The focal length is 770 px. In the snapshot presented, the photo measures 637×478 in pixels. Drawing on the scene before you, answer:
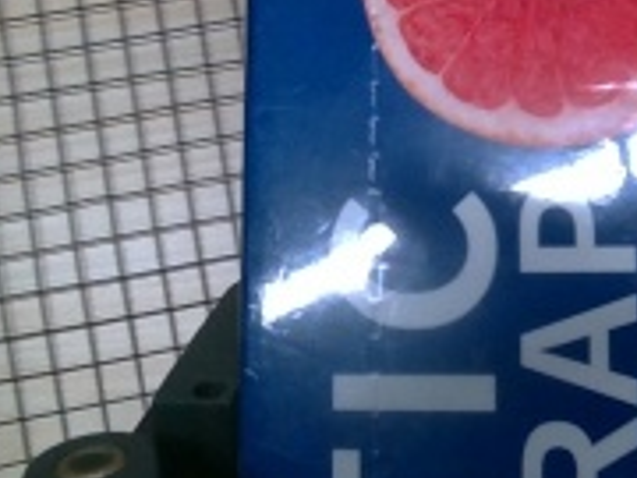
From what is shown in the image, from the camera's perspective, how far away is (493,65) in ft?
0.24

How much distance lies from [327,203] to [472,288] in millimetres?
16

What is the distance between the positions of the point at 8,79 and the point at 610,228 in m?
0.24

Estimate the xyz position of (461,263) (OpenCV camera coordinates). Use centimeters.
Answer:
(1.4, 0.2, 7.1)

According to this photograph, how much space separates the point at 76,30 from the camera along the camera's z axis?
272 millimetres

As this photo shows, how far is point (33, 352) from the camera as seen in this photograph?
260mm

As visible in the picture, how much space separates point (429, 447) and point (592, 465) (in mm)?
15

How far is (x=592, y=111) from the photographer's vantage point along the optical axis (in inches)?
2.75

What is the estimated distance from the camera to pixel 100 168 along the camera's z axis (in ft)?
0.87

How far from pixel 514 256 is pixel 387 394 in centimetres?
1.7

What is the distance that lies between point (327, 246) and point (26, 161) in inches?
8.57

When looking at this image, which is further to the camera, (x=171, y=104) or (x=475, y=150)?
(x=171, y=104)

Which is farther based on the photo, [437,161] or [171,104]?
[171,104]

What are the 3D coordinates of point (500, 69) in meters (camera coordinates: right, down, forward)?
(0.017, -0.016, 0.072)

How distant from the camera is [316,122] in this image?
7.5cm

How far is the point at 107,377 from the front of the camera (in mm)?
258

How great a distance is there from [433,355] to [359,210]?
15mm

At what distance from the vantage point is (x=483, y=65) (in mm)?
72

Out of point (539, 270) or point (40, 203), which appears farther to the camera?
point (40, 203)

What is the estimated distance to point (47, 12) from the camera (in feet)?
0.90

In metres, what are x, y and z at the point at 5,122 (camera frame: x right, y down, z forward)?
(-0.101, -0.038, 0.270)
